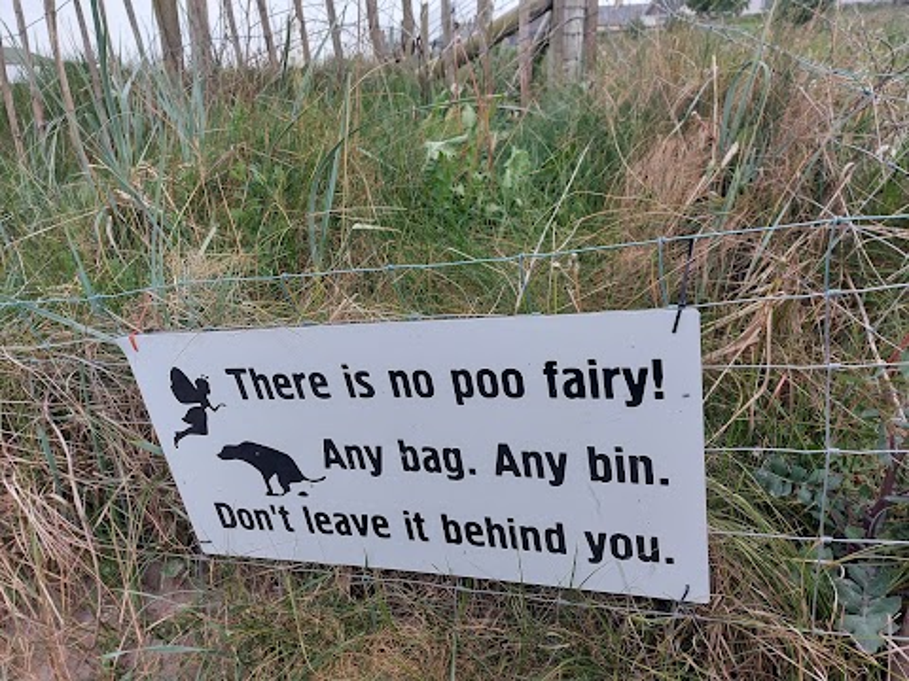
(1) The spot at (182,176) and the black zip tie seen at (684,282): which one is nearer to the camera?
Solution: The black zip tie seen at (684,282).
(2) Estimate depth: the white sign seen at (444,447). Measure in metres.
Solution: 1.678 m.
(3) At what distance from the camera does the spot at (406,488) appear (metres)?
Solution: 1.738 m.
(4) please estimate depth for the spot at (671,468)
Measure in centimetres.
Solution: 157.8 cm.
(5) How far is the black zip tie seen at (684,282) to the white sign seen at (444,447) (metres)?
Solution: 0.475 m.
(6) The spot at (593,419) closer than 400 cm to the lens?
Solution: Yes.
